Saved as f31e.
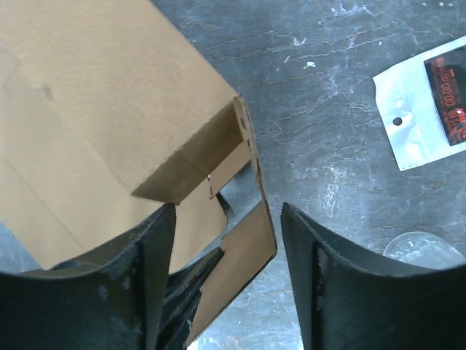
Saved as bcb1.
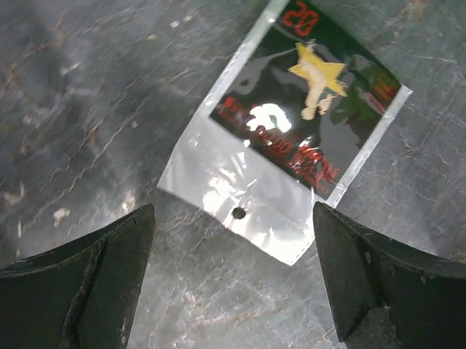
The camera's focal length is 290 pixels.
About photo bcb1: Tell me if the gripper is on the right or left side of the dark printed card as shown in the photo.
Left
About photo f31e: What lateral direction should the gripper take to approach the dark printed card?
Right
